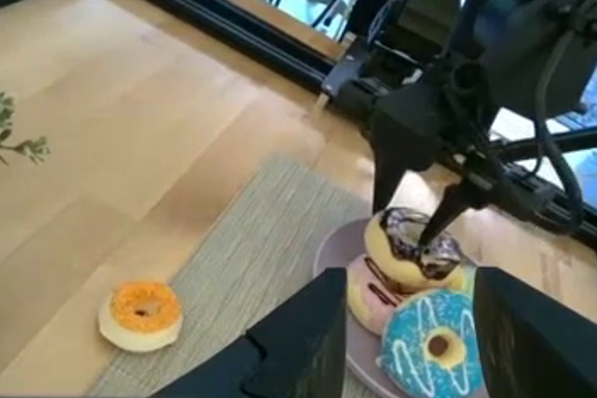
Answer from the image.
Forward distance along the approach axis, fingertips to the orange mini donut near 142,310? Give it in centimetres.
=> around 21.1 centimetres
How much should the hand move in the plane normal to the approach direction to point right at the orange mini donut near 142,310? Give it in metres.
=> left: 0.150 metres, then down: 0.134 metres
